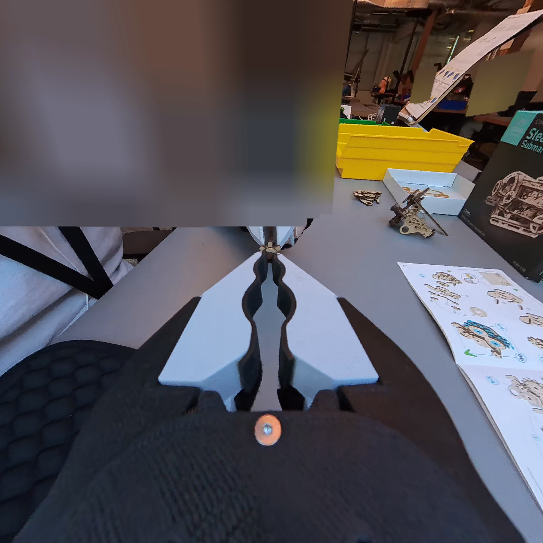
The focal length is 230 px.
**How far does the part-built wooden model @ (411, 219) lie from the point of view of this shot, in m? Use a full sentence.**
The part-built wooden model @ (411, 219) lies at roughly 0.373 m from the camera.

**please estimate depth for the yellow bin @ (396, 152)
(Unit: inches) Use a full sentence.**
Relative to the camera, the yellow bin @ (396, 152) sits at a depth of 21.7 in.

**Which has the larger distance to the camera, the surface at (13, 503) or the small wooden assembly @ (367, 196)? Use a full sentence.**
Of the surface at (13, 503) and the small wooden assembly @ (367, 196), the one sitting further away is the small wooden assembly @ (367, 196).

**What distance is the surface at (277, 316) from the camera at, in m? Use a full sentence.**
In this image, the depth of the surface at (277, 316) is roughly 0.242 m.

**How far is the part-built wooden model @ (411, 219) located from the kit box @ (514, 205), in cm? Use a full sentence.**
A string stretched from the part-built wooden model @ (411, 219) to the kit box @ (514, 205) would measure 12.9 cm.

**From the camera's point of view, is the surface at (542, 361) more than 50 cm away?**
No

